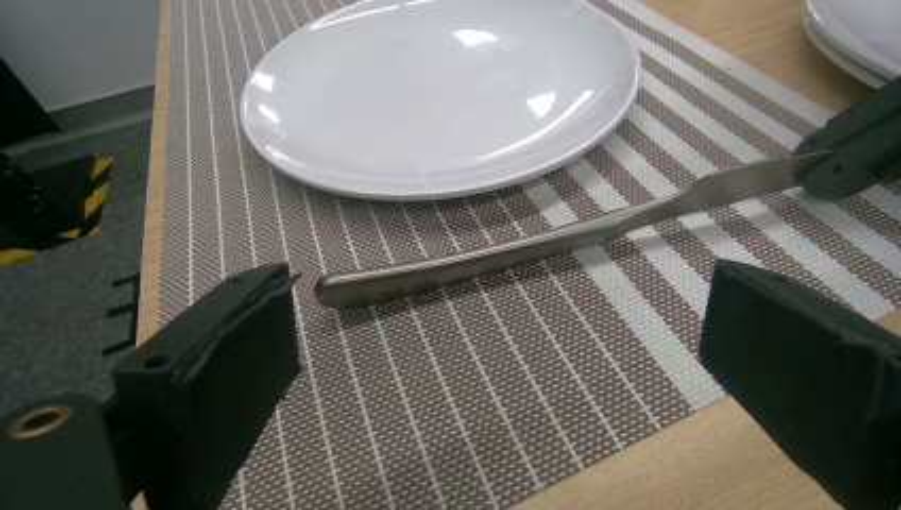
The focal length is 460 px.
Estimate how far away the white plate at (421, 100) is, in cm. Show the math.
True size ≈ 18.8 cm
Edge pixels: (243, 99), (634, 99)
Apparent size = 634 − 243 = 391 px
Distance from the camera = focal length × true size / apparent size = 460 × 18.8 / 391 = 22.1 cm
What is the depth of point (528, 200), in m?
0.19
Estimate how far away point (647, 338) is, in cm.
14.8
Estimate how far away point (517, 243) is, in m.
0.17
